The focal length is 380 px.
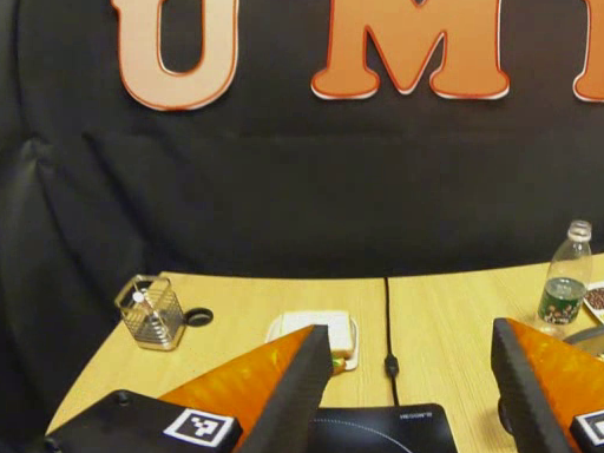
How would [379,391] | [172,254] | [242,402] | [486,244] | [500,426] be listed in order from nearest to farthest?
[242,402] < [500,426] < [379,391] < [486,244] < [172,254]

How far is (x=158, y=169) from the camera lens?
0.677 meters

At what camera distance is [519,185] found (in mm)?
577

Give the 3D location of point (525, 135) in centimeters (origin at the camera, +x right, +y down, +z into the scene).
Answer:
(37.6, -16.8, 53.3)

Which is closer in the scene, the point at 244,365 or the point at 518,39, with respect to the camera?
the point at 244,365

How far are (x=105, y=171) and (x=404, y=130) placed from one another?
0.606 meters

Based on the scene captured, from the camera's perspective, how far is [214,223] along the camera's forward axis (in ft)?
2.327

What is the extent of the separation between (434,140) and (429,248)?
0.229 metres

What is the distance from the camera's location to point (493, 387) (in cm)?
40.7

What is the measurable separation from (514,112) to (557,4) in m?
0.247

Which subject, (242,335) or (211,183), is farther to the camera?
(211,183)

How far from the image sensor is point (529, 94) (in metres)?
0.500

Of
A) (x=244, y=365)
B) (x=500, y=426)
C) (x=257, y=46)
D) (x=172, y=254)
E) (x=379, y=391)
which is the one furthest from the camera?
(x=172, y=254)

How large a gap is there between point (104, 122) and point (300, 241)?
474 mm

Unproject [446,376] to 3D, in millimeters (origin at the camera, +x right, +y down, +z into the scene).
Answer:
(176, 241, 446)

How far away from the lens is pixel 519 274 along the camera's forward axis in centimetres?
63.2

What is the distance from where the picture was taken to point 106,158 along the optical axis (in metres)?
0.692

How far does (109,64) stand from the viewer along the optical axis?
0.599 m

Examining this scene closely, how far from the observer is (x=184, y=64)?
577 millimetres

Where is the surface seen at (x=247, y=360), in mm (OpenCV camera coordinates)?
(-22, 54, 125)

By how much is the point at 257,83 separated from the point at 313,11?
16.1cm

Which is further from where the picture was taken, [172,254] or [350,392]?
[172,254]

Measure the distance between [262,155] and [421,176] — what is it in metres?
0.274
